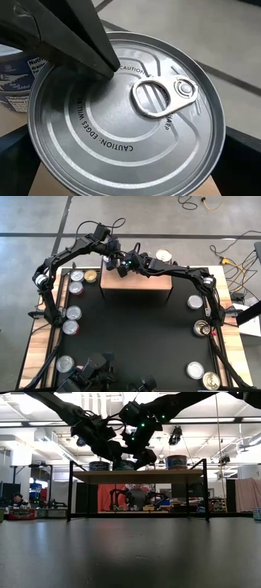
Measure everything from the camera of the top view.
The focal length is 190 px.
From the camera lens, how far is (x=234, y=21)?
1722 mm

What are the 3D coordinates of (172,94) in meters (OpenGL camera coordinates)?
(0.019, 0.002, -0.092)

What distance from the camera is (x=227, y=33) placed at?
1635 millimetres

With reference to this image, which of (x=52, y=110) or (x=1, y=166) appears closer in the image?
(x=1, y=166)

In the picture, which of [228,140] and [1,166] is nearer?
[1,166]

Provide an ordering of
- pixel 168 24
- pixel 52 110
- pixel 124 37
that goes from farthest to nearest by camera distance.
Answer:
1. pixel 168 24
2. pixel 124 37
3. pixel 52 110

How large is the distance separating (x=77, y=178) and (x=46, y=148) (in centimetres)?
1.7

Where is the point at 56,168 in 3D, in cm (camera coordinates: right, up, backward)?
(-2.9, -2.7, -7.3)

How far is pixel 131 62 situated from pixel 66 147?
5.2 cm

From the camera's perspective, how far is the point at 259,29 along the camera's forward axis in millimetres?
1697

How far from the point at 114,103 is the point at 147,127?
0.018m

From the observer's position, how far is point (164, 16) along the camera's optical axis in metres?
1.674

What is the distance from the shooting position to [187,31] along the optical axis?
5.283ft

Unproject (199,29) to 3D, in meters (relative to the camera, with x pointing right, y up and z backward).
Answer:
(0.542, 0.548, -1.628)

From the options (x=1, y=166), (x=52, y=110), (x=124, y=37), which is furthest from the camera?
(x=124, y=37)

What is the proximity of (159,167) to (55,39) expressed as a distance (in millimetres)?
63

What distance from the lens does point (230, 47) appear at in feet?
5.113

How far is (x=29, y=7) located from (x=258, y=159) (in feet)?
0.305

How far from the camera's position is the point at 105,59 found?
8.8cm

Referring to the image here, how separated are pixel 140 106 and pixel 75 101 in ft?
0.098

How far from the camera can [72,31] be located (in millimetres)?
73

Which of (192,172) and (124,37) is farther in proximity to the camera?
(124,37)

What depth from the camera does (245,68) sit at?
4.837ft
